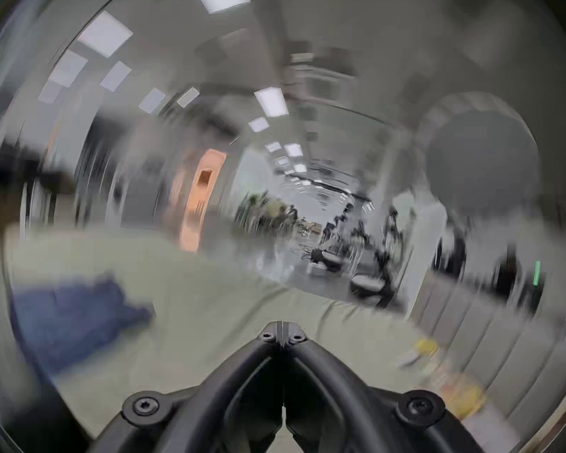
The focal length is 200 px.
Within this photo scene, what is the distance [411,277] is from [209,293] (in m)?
3.098

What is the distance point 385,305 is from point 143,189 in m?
3.865

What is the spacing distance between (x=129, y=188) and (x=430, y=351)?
3.270 meters

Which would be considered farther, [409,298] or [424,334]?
[409,298]

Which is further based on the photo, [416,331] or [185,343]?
[416,331]

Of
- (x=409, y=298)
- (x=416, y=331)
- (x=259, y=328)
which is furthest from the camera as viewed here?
(x=409, y=298)

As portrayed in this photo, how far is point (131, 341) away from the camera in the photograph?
388mm

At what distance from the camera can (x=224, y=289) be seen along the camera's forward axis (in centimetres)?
100.5

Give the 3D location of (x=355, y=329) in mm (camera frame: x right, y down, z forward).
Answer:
(364, 509, 864)

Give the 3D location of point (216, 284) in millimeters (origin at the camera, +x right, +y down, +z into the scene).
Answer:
(-368, 319, 1031)

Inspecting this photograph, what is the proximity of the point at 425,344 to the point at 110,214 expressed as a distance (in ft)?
11.823

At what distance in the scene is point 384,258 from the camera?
279.9 cm

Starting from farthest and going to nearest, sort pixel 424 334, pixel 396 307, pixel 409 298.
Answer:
pixel 396 307, pixel 409 298, pixel 424 334

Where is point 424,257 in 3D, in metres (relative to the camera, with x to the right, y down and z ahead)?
(2.120, 0.429, 2.485)

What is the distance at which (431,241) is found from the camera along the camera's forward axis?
7.801 ft

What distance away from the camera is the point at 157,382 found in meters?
0.303

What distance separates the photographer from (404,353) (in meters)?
0.652

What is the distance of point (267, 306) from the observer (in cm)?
94.1

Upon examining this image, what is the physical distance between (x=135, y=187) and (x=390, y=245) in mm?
3806

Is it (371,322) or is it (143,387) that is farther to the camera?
(371,322)

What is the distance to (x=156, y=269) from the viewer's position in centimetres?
94.8

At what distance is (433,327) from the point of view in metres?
0.750

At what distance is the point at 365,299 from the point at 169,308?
270.3cm
